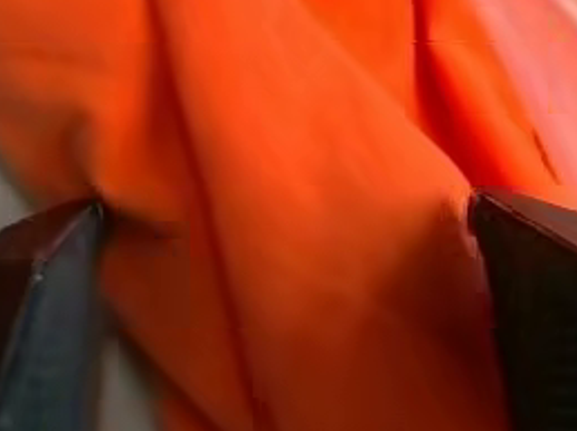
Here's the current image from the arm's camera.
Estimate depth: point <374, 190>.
Around 9.5 cm
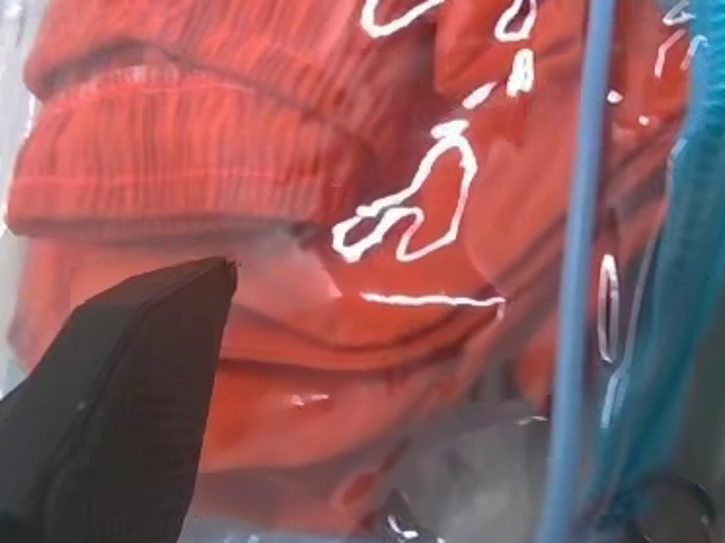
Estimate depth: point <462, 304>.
Around 10.5 cm
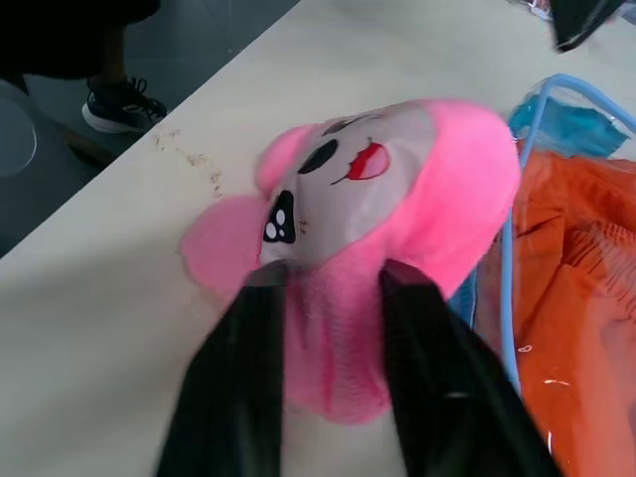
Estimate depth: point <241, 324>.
Around 7.2 cm
